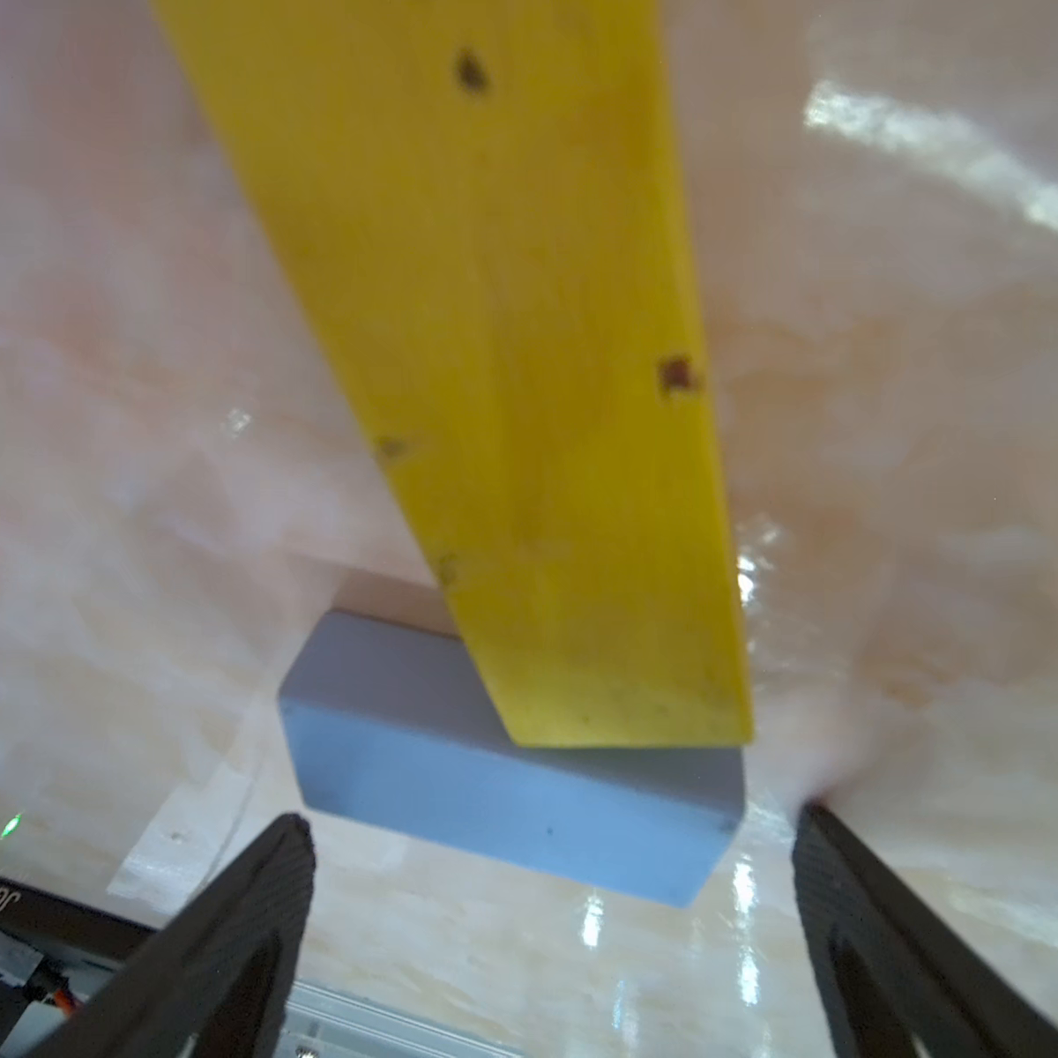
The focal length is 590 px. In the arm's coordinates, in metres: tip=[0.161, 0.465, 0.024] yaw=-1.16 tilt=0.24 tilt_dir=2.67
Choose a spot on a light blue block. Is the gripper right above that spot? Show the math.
Light blue block: at (410, 762)
Where the gripper would land: (545, 855)
Gap right in the image: about -0.018 m
Gap up in the image: about 0.023 m
Image right, in the arm's axes = (cos(yaw), sin(yaw)) = (cos(-1.16), sin(-1.16)) = (0.399, -0.917)
Image up, in the arm's axes = (-sin(yaw), cos(yaw)) = (0.917, 0.399)
Move = gap right * image right + gap up * image up = -0.018 * (0.399, -0.917) + 0.023 * (0.917, 0.399) = (0.014, 0.026) m
New position = tip + move = (0.161, 0.465) + (0.014, 0.026) = (0.175, 0.491) m
Distance to move = sqrt(0.014^2 + 0.026^2) = 0.030 m
Lined up (within 0.02 m)? 0.030 >= 0.02, so no
